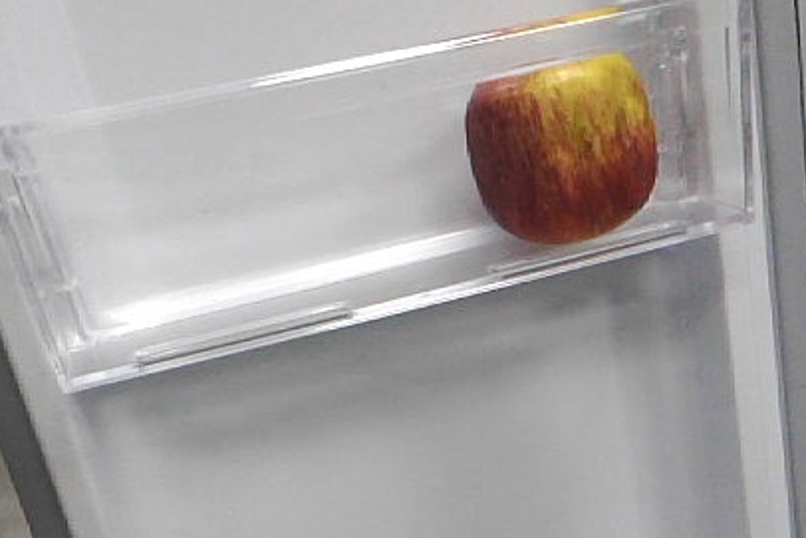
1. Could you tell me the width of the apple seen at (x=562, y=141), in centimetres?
7 centimetres
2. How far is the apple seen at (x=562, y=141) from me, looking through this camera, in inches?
14 inches
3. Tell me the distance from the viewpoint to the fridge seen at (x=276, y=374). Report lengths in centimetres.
42 centimetres
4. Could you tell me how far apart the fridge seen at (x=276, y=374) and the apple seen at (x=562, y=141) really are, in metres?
0.16 metres
